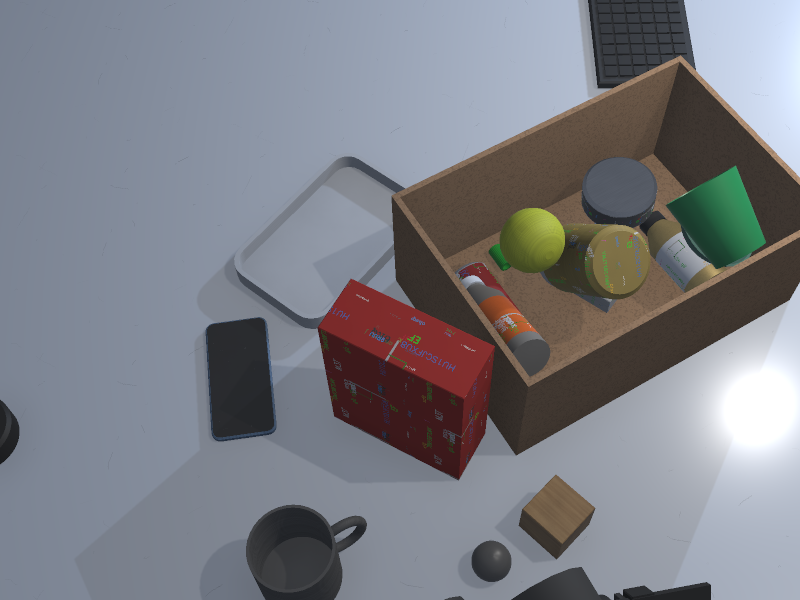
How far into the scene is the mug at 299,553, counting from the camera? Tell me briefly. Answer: About 1100 mm.
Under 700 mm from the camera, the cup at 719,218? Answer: no
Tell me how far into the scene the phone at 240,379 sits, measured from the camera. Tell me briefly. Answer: Approximately 1198 mm.
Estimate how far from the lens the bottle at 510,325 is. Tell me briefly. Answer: The depth is 1084 mm.
